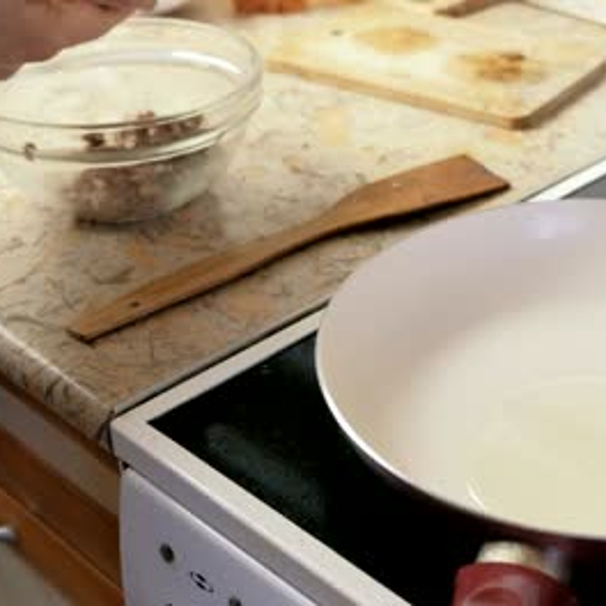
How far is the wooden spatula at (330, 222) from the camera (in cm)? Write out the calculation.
Opposite edges: (71, 324), (490, 170)
Actual size ~ 30.1 cm
Size in pixels = sqrt((490 - 71)**2 + (324 - 170)**2) = 446 px
Focal length ~ 1210 px
Distance = focal length * actual size / size in pixels = 1210 * 30.1 / 446 = 81.7 cm
